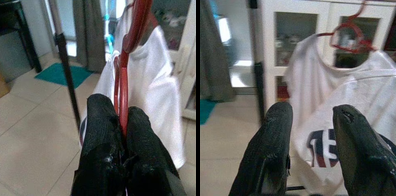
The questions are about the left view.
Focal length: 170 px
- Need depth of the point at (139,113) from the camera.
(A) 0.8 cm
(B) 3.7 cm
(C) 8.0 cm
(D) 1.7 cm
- C
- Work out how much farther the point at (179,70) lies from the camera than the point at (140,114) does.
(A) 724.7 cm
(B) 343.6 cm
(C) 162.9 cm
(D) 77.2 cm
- D
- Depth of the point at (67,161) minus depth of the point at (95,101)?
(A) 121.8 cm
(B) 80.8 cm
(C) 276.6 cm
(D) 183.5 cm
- B
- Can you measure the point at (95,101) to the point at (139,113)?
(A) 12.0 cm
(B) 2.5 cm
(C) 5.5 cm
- B
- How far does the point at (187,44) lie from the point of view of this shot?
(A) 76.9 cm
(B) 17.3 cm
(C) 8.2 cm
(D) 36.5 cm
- A
